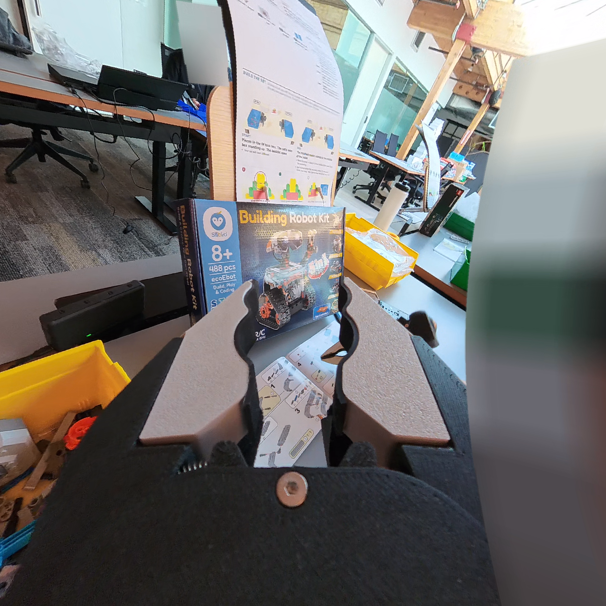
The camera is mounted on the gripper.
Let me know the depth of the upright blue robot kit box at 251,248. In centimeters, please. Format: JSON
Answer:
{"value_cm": 39.9}
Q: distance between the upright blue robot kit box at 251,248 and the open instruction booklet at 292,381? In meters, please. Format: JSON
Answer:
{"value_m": 0.218}
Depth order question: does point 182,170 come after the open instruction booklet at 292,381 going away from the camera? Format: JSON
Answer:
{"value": true}
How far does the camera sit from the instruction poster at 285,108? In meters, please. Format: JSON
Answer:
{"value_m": 0.456}
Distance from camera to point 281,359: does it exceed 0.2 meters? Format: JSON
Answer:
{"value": true}
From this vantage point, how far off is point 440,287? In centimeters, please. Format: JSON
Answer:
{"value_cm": 101.0}
